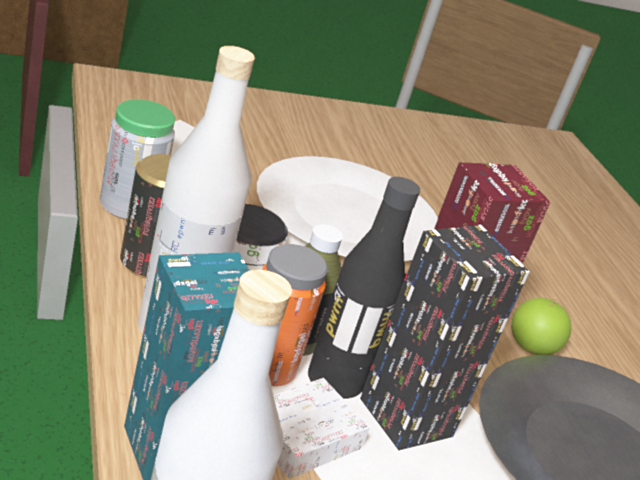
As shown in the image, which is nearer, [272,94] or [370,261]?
[370,261]

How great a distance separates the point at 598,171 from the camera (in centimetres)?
158.0

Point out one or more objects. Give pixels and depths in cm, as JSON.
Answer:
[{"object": "jar", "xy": [131, 144], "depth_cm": 104.3}]

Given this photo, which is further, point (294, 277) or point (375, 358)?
point (375, 358)

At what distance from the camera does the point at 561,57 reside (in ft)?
7.547

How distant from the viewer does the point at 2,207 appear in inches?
99.61

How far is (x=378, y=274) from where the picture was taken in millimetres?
862

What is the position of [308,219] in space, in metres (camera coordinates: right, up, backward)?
(-0.015, 0.026, -1.200)

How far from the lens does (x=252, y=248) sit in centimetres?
107.1

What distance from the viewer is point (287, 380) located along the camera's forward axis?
0.922 m

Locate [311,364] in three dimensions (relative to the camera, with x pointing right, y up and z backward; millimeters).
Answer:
(-8, -124, -946)

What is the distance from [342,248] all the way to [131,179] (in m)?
0.264

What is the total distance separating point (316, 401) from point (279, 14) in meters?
3.651

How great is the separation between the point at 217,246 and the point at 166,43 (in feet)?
9.821

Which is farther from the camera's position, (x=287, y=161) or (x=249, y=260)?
(x=287, y=161)

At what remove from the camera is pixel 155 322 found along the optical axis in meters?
0.748

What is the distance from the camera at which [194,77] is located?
3.527 m

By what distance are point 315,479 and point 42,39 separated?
1.918 metres
